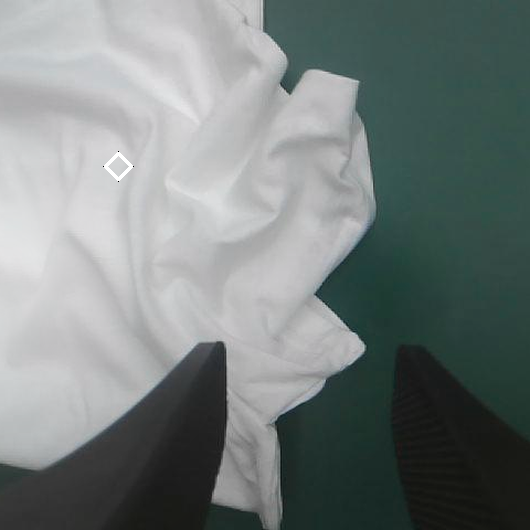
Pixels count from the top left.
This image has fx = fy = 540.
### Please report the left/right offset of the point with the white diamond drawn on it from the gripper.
Close to 4.0 inches left.

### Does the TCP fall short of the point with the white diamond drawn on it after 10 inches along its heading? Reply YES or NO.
NO

